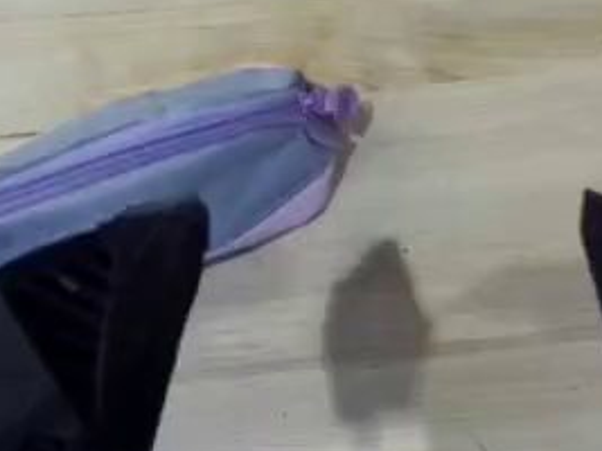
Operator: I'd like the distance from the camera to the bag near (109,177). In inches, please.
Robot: 13.7 in.
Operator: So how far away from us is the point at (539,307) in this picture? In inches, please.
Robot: Maybe 15.5 in.
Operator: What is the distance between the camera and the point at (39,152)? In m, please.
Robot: It's roughly 0.354 m from the lens.
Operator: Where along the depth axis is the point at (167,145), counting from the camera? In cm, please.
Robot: Depth: 34.5 cm.
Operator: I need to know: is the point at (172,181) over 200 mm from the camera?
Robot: yes
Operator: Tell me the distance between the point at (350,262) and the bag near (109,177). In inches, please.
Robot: About 5.0 in.
